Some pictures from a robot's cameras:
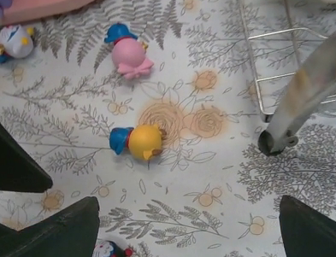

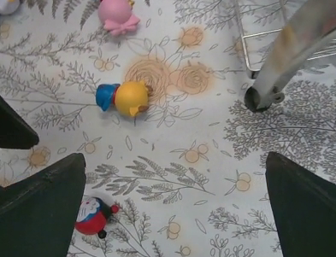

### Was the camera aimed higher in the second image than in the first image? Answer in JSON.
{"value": "no"}

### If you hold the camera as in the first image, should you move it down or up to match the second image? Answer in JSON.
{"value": "down"}

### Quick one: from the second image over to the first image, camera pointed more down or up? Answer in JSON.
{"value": "up"}

